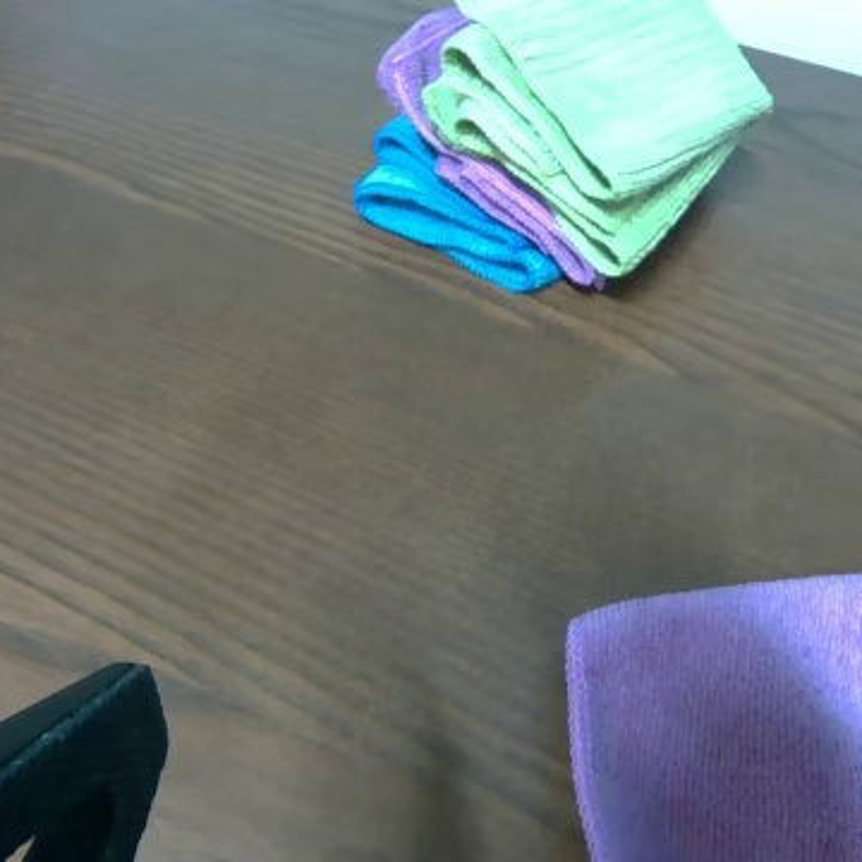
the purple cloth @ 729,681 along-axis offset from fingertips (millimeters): 80
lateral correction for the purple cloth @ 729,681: right
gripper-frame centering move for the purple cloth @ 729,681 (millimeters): 56 right; 73 down
